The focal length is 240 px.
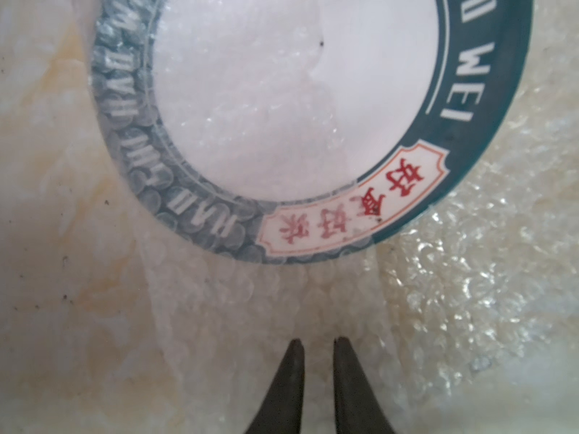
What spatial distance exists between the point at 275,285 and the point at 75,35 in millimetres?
180

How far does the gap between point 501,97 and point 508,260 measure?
5.8 cm

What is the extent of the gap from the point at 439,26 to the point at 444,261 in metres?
0.09

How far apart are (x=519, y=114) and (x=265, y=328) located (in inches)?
5.21

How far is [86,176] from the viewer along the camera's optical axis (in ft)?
0.49

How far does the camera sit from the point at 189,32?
12.5cm

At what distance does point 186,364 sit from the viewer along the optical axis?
124mm

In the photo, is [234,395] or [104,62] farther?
[104,62]

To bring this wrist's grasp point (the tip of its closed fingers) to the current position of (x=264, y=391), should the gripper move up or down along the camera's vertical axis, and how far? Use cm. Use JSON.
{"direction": "down", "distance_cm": 2.5}

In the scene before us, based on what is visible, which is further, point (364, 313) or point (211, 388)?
point (211, 388)

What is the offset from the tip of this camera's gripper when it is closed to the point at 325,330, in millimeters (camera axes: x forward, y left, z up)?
(9, -5, 4)

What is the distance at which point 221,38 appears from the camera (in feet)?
0.39

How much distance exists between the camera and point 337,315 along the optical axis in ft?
0.34

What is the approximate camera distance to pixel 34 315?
0.523 feet

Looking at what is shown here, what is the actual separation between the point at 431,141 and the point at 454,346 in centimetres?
7.7

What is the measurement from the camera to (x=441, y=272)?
0.302 feet

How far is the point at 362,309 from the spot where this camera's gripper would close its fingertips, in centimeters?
2.4

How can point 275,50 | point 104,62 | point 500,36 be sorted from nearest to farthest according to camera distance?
point 500,36
point 275,50
point 104,62

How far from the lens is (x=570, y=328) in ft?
0.26

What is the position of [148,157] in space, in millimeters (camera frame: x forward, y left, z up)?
(130, 70, 28)

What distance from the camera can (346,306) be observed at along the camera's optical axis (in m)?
0.10

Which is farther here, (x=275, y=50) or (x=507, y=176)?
(x=275, y=50)

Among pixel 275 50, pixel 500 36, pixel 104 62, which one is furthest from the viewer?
pixel 104 62

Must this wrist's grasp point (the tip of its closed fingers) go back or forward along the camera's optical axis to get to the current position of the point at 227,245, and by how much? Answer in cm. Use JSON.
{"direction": "forward", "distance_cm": 2.0}

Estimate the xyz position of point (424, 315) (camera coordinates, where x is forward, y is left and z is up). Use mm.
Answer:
(94, -56, -38)

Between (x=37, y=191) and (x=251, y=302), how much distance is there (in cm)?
14.9

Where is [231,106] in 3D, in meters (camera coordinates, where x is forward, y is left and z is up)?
(0.118, 0.027, 0.049)
